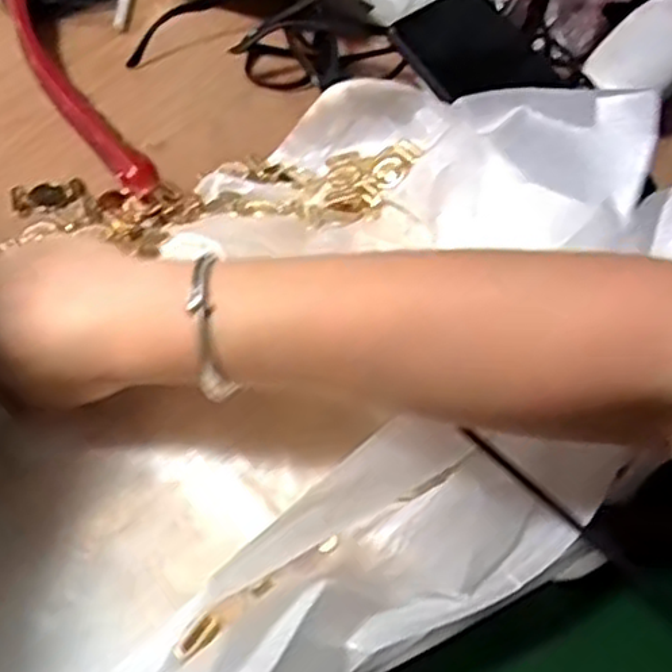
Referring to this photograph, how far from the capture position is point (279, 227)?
0.451 m

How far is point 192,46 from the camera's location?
0.581 m

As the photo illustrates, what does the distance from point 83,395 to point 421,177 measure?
200 millimetres

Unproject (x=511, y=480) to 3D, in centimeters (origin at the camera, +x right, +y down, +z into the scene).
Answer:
(7.0, 5.7, 34.7)

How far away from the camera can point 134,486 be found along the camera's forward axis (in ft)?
1.171

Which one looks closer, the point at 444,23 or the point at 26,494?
the point at 26,494

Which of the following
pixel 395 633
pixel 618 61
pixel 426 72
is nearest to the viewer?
pixel 395 633

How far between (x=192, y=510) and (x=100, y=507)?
0.037 m

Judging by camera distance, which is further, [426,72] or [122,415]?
[426,72]

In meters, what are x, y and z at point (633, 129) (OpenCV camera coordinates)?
(0.123, -0.086, 0.347)

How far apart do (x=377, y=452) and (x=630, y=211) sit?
14.1 cm

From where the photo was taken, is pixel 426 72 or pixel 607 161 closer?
pixel 607 161

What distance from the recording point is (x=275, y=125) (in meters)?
0.536

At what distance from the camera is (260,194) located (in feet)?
1.560

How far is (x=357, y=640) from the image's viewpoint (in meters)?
0.322

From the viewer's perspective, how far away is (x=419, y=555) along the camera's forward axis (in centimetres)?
33.3

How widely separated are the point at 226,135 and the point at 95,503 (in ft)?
0.873

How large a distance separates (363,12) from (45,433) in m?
0.364

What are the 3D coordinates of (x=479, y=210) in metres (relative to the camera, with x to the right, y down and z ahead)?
(0.069, -0.061, 0.408)

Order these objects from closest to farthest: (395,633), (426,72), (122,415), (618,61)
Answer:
(395,633) → (122,415) → (426,72) → (618,61)

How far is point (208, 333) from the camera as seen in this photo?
306 mm

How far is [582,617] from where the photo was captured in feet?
1.179

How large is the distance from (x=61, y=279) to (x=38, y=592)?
0.116 metres
